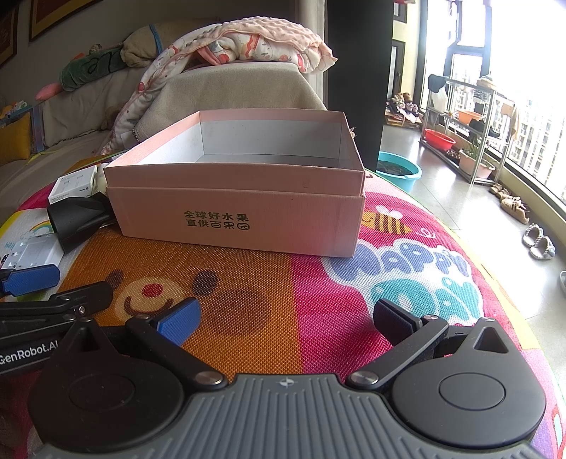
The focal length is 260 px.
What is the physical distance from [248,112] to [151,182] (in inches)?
7.76

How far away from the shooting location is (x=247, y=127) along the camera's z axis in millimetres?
324

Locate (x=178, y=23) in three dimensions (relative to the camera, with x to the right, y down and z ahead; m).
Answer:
(-0.457, -0.912, 0.766)

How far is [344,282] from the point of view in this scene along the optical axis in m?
0.174

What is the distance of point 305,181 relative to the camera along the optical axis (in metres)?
0.160

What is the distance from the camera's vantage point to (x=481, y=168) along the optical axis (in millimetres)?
1587

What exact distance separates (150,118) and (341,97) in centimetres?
70.5

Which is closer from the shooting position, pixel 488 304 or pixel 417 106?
pixel 488 304

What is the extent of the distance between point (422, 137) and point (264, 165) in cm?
273.6

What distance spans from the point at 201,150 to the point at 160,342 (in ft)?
1.063

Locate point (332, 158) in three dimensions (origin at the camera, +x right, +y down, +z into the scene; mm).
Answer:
(61, -107, 336)

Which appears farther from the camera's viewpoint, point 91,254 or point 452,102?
point 452,102

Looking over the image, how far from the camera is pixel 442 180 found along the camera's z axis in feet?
5.414

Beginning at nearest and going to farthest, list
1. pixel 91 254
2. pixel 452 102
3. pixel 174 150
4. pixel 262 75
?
pixel 91 254 < pixel 174 150 < pixel 262 75 < pixel 452 102

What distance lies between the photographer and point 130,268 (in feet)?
0.584

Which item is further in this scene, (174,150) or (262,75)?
(262,75)

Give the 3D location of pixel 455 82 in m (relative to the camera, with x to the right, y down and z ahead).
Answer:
(1.465, -1.354, 1.635)

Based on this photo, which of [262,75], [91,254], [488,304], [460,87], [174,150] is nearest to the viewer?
[488,304]

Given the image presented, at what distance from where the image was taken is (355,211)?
0.168 metres

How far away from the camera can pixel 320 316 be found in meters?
0.152

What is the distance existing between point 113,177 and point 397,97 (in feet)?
11.564

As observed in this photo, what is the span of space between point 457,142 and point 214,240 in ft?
8.542

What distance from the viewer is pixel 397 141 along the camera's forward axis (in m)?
2.272
